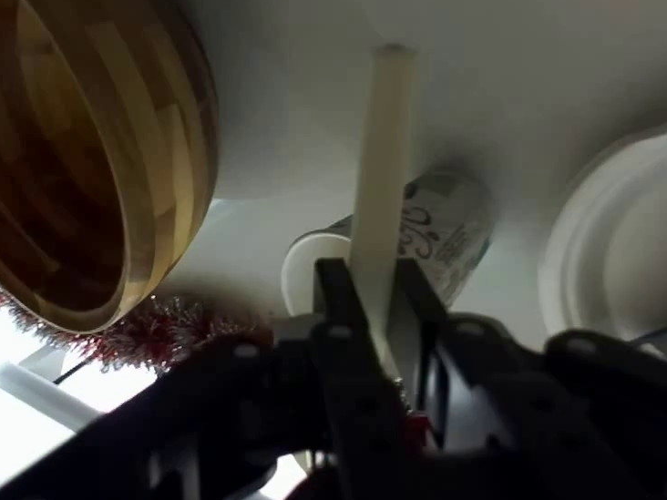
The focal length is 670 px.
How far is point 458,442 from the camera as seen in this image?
124mm

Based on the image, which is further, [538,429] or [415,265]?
[415,265]

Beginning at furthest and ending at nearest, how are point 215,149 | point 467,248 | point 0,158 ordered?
1. point 0,158
2. point 215,149
3. point 467,248

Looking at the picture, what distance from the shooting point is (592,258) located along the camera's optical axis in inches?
14.86

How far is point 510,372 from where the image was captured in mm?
115

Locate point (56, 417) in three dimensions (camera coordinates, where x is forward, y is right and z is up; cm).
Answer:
(83.3, -35.6, -21.7)

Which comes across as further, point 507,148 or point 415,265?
point 507,148

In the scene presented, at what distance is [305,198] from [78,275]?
0.206 meters

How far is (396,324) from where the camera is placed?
0.161 metres

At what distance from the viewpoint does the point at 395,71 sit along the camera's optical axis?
0.508ft

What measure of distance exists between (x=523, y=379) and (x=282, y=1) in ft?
1.185

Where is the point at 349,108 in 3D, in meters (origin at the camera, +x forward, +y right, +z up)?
(0.432, 0.010, 0.091)

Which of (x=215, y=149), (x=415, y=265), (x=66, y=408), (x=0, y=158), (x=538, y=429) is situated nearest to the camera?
(x=538, y=429)

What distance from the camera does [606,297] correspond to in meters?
0.389

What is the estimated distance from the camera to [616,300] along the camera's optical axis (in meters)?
0.387

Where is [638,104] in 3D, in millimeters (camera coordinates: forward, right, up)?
(334, 142, 69)

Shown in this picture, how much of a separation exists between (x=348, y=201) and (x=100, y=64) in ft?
0.646

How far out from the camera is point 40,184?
0.585 m

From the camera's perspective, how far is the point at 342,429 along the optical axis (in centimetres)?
9.4

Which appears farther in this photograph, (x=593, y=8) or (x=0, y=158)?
(x=0, y=158)

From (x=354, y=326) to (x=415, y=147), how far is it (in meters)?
0.299

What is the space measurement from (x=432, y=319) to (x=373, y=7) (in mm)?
288

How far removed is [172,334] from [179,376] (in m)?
0.576
